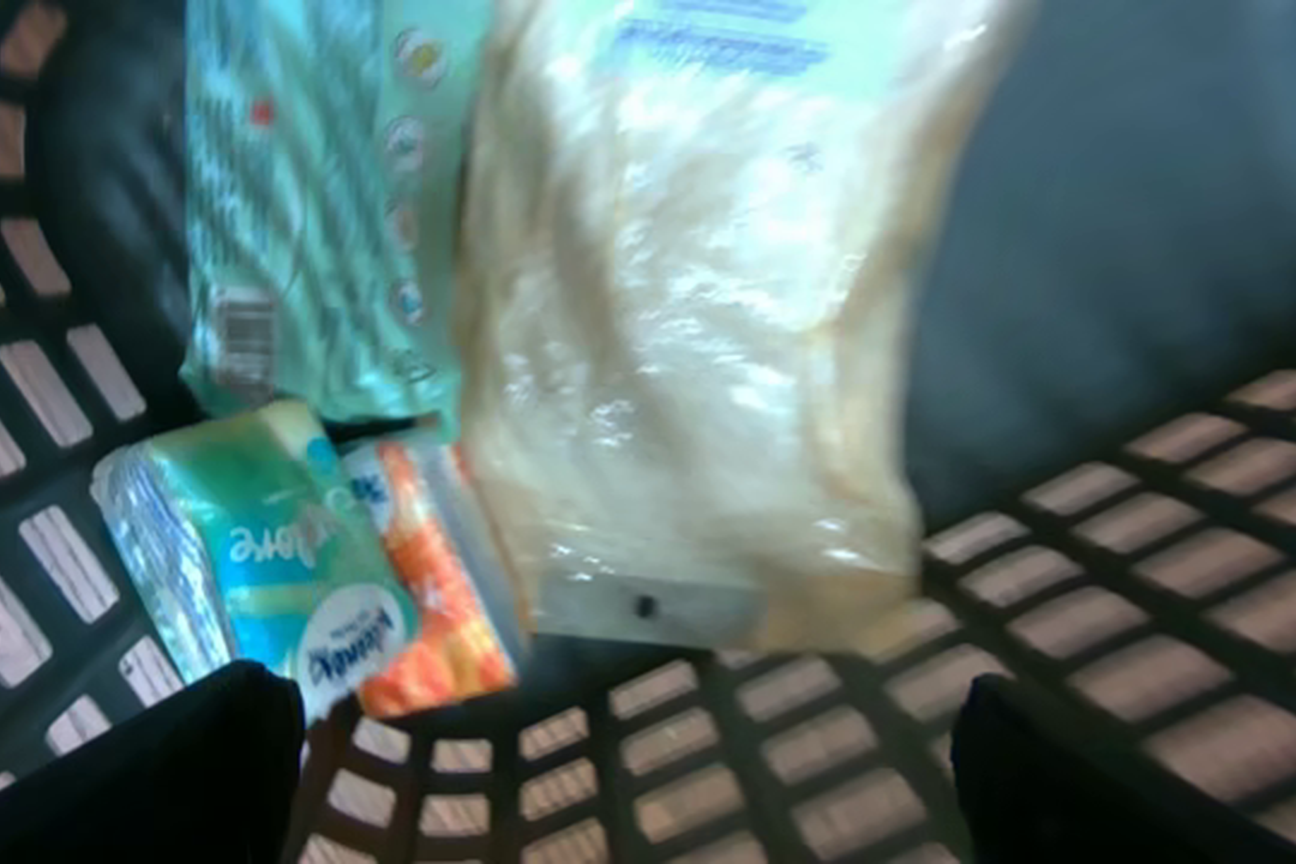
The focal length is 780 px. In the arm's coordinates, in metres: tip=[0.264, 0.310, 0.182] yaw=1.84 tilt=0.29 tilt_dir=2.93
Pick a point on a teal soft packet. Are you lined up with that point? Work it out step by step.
Teal soft packet: at (234, 512)
Where the gripper would land: (551, 458)
Offset right in the image ~ -0.076 m
Offset up in the image ~ -0.003 m
Image right, in the arm's axes = (cos(yaw), sin(yaw)) = (cos(1.84), sin(1.84)) = (-0.266, 0.964)
Image up, in the arm's axes = (-sin(yaw), cos(yaw)) = (-0.964, -0.266)
Move = offset right * image right + offset up * image up = -0.076 * (-0.266, 0.964) + (-0.003) * (-0.964, -0.266) = (0.023, -0.072) m
New position = tip + move = (0.264, 0.310) + (0.023, -0.072) = (0.287, 0.238) m
Length of the move = sqrt(0.023**2 + (-0.072)**2) = 0.076 m
Lined up (within 0.02 m)? 0.076 >= 0.02, so no
